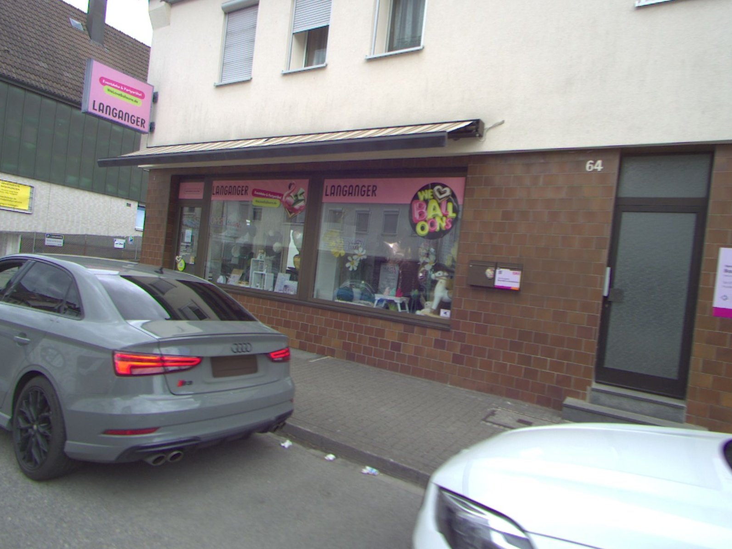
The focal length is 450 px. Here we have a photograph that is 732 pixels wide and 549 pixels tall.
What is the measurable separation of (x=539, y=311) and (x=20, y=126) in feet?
68.3

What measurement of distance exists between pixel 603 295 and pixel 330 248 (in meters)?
4.62

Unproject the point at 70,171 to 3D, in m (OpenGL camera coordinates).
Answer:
(-12.40, 4.14, -19.71)

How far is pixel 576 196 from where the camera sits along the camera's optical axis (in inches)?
213

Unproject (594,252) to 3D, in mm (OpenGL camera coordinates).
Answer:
(2726, 248, -5246)

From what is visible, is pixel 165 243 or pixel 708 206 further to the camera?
pixel 165 243

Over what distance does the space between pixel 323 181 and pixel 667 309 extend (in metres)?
5.36

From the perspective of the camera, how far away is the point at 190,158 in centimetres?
752

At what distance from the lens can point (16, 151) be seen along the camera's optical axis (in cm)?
1779

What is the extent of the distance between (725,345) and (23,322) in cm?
630

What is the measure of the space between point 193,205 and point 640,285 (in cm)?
852

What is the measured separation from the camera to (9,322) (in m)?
3.34

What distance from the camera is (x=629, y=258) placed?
5.26m

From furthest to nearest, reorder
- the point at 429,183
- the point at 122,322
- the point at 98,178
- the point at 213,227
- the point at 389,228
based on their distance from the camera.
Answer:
the point at 98,178
the point at 389,228
the point at 213,227
the point at 429,183
the point at 122,322

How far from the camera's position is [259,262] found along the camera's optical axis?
9.25m

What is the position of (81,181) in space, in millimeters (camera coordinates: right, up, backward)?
(-12145, 3825, -20062)

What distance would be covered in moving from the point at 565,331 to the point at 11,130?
831 inches

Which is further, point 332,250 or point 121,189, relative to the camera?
point 121,189

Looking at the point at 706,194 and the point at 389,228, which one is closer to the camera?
the point at 706,194

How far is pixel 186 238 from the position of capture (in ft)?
32.8

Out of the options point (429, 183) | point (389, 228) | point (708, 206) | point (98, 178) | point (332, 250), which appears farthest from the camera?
point (98, 178)

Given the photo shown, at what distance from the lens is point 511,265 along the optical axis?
18.7ft

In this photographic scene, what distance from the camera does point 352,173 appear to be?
745cm
